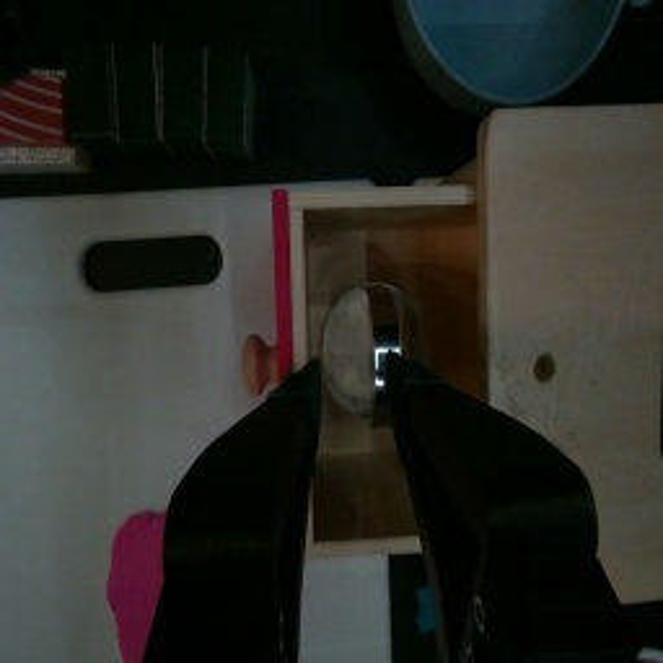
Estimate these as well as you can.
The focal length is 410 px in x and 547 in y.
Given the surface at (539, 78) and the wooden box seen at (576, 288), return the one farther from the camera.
The surface at (539, 78)

